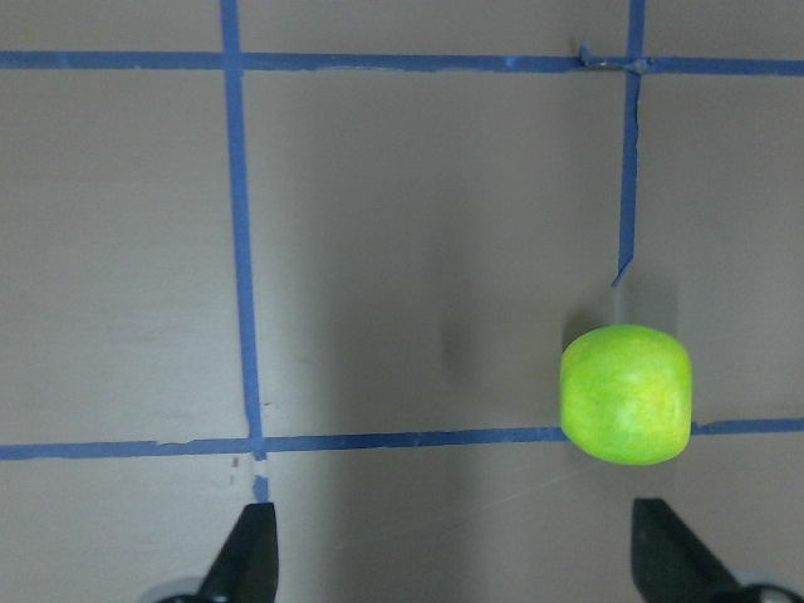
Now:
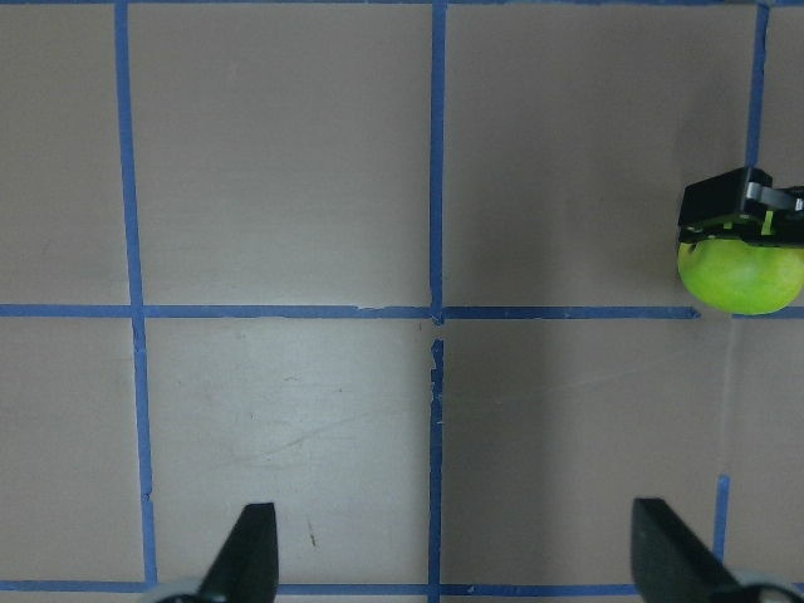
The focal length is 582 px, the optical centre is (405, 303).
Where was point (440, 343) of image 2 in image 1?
[263, 481]
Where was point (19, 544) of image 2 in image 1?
out of view
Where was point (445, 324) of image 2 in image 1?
[267, 459]
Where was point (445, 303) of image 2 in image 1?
[266, 433]
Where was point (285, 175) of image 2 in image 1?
[54, 286]
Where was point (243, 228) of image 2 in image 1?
[4, 352]
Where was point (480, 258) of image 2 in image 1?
[306, 379]
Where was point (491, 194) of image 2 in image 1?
[315, 301]
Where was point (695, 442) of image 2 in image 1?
[576, 582]
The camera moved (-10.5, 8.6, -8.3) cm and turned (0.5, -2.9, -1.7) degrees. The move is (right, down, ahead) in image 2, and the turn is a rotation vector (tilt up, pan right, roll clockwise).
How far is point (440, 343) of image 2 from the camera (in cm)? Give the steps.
In image 1: (263, 481)
Lens distortion: small
With the camera's turn undone = (263, 481) rotated by (-0.5, 2.9, 1.7) degrees = (288, 481)
Disparity in x = 288 - 440 = -152 px
Pixels from centre = 288 - 405 = -117 px
Depth = (focal length · move right - pixels from centre · move ahead) / disparity = (582 · (-10.5) - (-117) · (-8.3)) / (-152) = (-6111 - 971.1) / (-152) = -7082.1 / (-152) = 46.6 cm
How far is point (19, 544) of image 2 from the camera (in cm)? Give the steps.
In image 1: out of view, so can't triangulate
Estimated depth ≈ 49.4 cm
